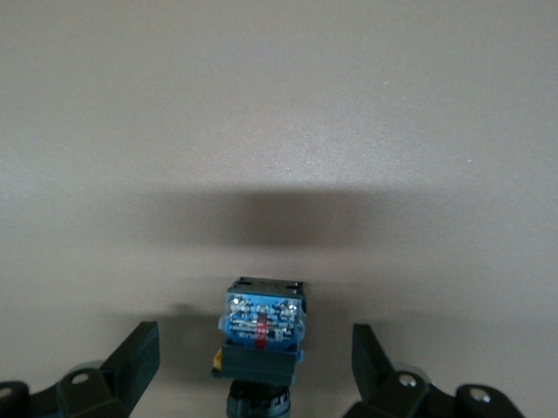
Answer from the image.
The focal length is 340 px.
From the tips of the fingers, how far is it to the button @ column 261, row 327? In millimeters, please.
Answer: 21 mm
